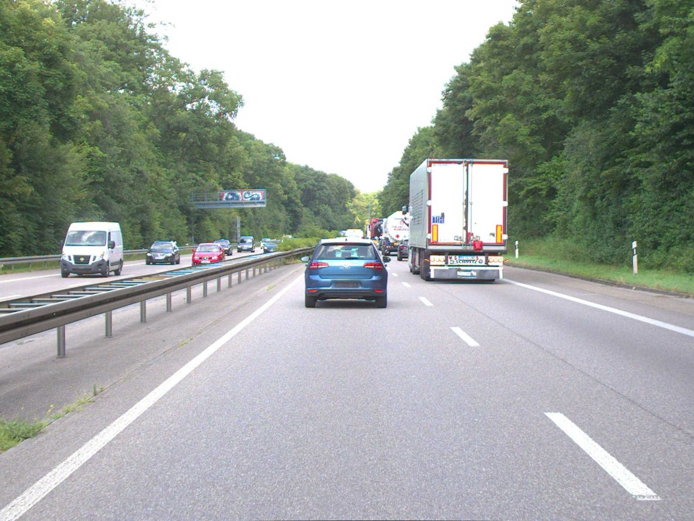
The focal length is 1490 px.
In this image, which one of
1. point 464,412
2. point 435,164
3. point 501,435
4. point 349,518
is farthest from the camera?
point 435,164

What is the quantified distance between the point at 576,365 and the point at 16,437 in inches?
319

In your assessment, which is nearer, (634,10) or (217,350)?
(217,350)

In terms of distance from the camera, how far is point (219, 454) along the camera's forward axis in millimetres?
10277

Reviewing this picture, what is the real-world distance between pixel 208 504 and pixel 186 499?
196mm

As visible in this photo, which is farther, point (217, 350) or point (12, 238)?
point (12, 238)

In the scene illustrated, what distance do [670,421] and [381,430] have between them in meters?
2.45

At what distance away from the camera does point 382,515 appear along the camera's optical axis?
8104 mm

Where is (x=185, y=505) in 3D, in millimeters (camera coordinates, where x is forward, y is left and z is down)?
(8352, 906, 1362)

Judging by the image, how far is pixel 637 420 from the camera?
12.3 meters

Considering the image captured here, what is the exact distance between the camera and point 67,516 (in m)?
7.95

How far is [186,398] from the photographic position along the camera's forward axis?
1351 cm

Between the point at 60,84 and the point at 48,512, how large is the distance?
65.0 m

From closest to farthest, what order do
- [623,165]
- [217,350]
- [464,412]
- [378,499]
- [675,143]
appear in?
[378,499] < [464,412] < [217,350] < [675,143] < [623,165]

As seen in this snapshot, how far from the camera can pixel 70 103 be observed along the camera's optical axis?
7424 centimetres

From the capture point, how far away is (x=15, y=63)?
69951mm

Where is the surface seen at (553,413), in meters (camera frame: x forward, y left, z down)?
(12.67, -1.76, 1.30)

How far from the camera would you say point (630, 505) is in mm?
8395

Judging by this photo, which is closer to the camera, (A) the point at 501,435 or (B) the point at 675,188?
(A) the point at 501,435

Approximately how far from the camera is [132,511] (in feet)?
27.2

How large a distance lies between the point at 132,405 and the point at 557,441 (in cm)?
401

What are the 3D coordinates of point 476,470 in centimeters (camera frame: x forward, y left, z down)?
(958, -84, 135)

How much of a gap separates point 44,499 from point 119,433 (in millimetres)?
2729
